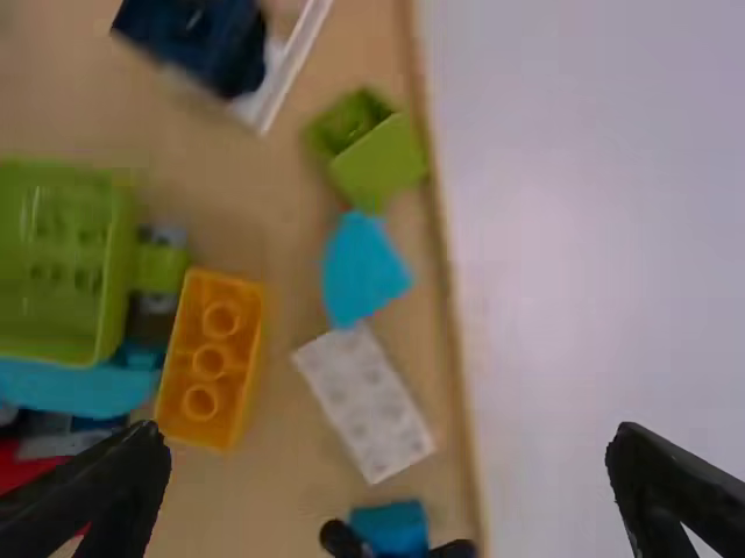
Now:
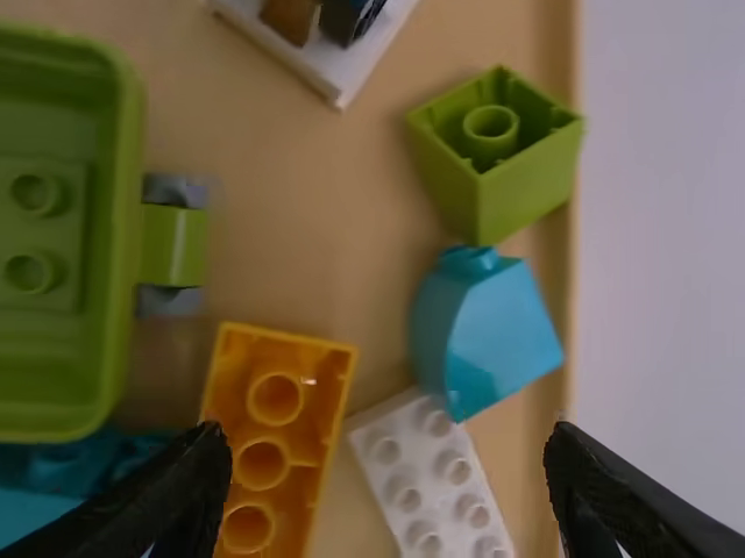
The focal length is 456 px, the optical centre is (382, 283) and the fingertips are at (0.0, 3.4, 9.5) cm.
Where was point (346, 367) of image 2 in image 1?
[262, 296]
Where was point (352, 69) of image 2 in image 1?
[259, 111]
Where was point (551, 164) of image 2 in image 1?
[390, 146]
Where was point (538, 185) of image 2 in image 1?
[387, 162]
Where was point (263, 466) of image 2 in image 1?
[211, 365]
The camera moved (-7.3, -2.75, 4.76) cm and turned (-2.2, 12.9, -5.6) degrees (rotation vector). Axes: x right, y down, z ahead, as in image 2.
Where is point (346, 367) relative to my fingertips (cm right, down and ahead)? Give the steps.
Same point in image 1: (262, 296)
Lens distortion: small
Corrected for the turn = (262, 296) rotated by (2.2, -12.9, 5.6) degrees = (143, 261)
Disparity in x = 143 - 346 = -203 px
Pixels from centre = 143 - 382 = -239 px
Depth = (focal length * move right - pixels from centre * move ahead) / disparity = (456 * (-7.3) - (-239) * 4.76) / (-203) = (-3328.8 - (-1137.64)) / (-203) = -2191.16 / (-203) = 10.8 cm
Right of the camera = (x - centre x) * depth / focal length = (346 - 382) * 10.8 / 456 = -0.9 cm
Down from the camera = (y - centre y) * depth / focal length = (367 - 283) * 10.8 / 456 = 2.0 cm
From the fingertips = (right, down, depth) - fingertips = (-0.9, 2.0, 10.8) - (0.0, 3.4, 9.5) = (-0.9, -1.4, 1.3) cm
If I closed now, would that point be between the fingertips? no
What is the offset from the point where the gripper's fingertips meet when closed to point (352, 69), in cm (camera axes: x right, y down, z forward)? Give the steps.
Same point in image 1: (259, 111)
Lens distortion: small
Corrected for the turn = (259, 111) rotated by (2.2, -12.9, 5.6) degrees = (158, 56)
Disparity in x = 158 - 352 = -194 px
Pixels from centre = 158 - 382 = -224 px
Depth = (focal length * move right - pixels from centre * move ahead) / disparity = (456 * (-7.3) - (-224) * 4.76) / (-194) = (-3328.8 - (-1066.24)) / (-194) = -2262.56 / (-194) = 11.7 cm
Right of the camera = (x - centre x) * depth / focal length = (352 - 382) * 11.7 / 456 = -0.8 cm
Down from the camera = (y - centre y) * depth / focal length = (69 - 283) * 11.7 / 456 = -5.5 cm
From the fingertips = (right, down, depth) - fingertips = (-0.8, -5.5, 11.7) - (0.0, 3.4, 9.5) = (-0.8, -8.9, 2.2) cm
If I closed now, would that point be between the fingertips? no
